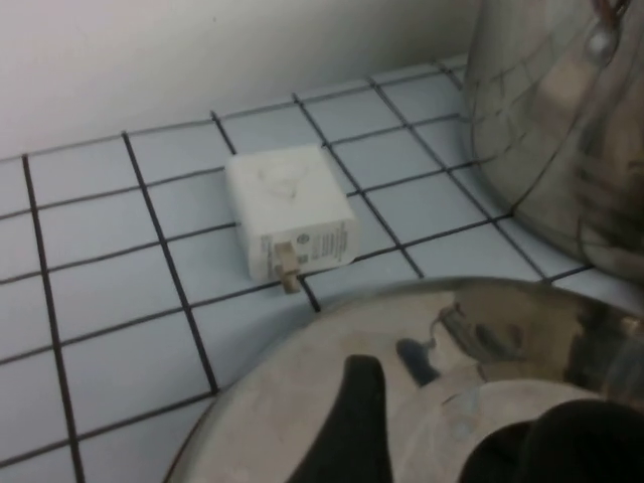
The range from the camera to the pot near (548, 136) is 24.2 cm.
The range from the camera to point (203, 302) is 24.1 cm.
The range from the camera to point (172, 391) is 21.1 cm.
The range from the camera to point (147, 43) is 31.5 cm.
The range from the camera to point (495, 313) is 20.6 cm.
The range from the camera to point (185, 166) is 30.9 cm.
